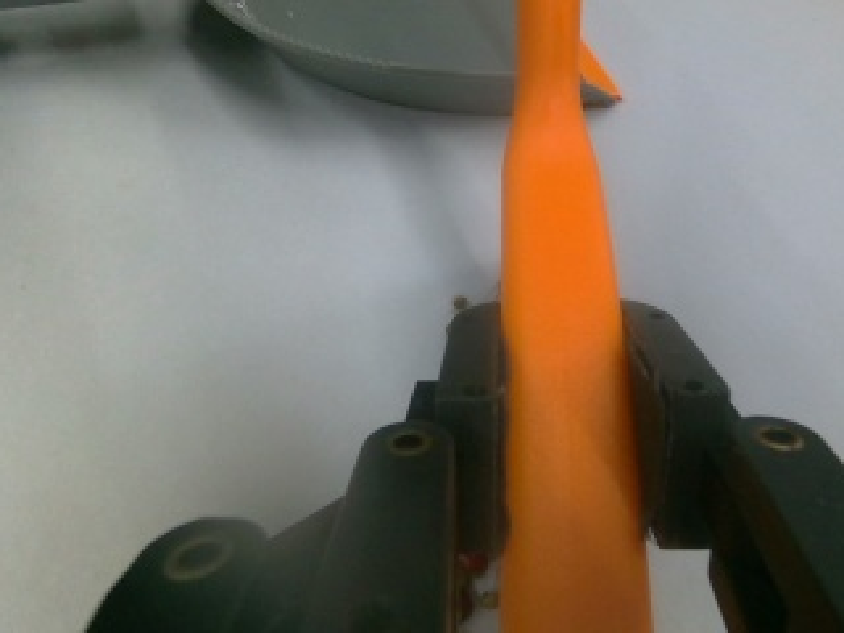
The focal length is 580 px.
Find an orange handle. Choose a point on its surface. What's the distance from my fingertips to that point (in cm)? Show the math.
Where the fingertips would meet: at (550, 348), depth ≈ 11.2 cm
Orange handle: at (573, 557), depth ≈ 7.1 cm
Forward = object depth − fingertip depth = 7.1 − 11.2 = -4.1 cm
Right of the fingertips ≈ 0.0 cm
Down from the fingertips ≈ 2.4 cm
Total distance = √(forward² + right² + down²) = √((-4.1)² + 0.0² + 2.4²) = 4.8 cm
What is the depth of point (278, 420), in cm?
15.7
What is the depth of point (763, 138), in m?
0.24
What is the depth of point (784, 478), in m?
0.06
